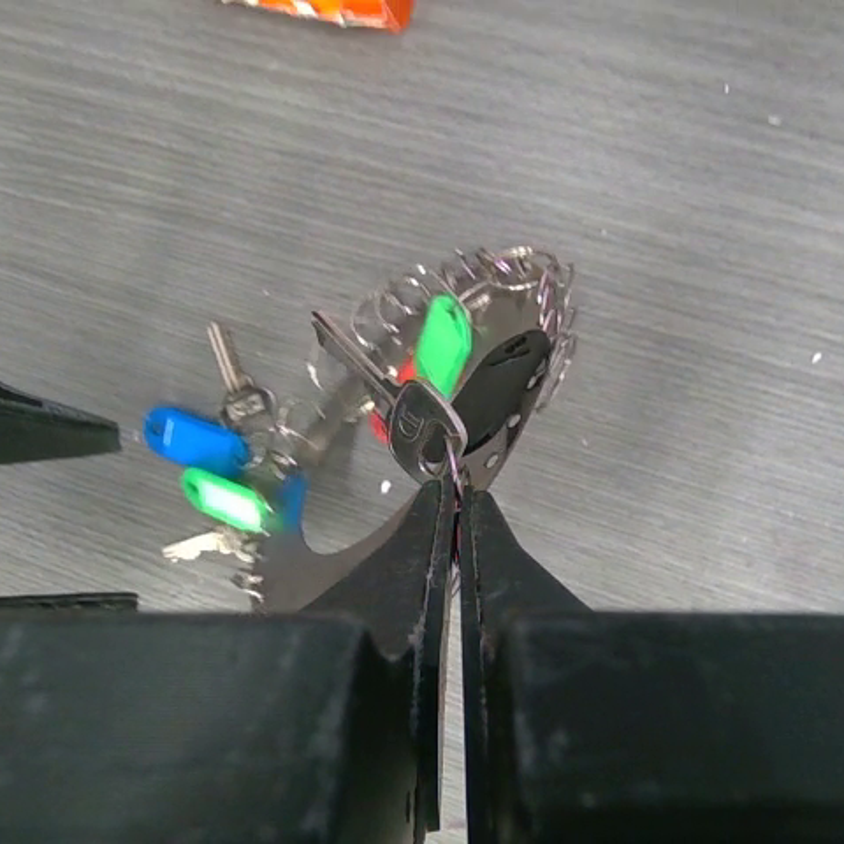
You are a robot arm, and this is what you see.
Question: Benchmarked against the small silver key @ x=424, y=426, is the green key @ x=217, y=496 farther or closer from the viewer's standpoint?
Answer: Farther.

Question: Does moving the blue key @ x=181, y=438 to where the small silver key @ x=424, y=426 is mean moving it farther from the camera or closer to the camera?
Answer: Closer.

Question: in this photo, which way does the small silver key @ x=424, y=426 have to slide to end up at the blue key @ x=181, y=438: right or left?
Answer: Left.

